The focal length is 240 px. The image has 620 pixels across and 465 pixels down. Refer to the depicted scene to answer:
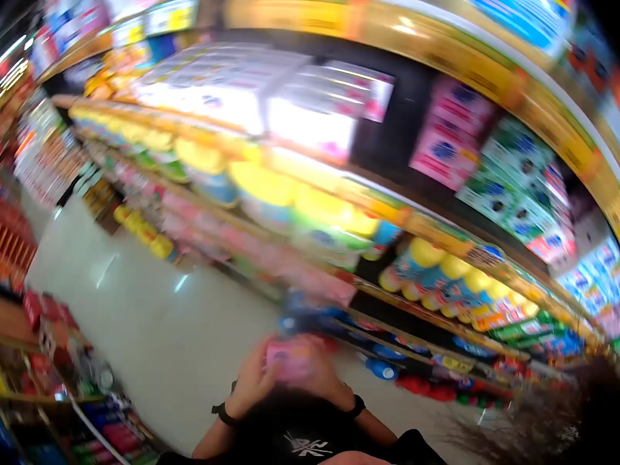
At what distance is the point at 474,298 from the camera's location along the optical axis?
365mm

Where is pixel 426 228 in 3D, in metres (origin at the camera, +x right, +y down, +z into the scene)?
(0.141, -0.005, 0.264)

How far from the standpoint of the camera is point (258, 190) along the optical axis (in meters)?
0.423

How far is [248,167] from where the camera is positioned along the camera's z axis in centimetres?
39.3

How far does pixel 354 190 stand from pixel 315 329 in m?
1.066

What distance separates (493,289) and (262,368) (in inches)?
16.97

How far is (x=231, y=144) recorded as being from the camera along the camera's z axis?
30.5cm

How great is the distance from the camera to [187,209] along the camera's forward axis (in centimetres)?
83.9

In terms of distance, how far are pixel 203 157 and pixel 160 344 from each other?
1.976 meters

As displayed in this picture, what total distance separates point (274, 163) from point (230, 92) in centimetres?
11.2

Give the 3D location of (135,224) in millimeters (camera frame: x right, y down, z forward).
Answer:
(-1323, -59, 1452)

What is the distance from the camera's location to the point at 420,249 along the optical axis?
35.1 centimetres

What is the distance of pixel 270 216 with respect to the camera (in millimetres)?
476

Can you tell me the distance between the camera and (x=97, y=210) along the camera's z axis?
4.428ft

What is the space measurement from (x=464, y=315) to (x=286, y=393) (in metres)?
0.440

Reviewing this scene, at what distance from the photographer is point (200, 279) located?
163.7 centimetres

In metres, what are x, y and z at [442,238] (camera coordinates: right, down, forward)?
(0.163, 0.007, 0.260)
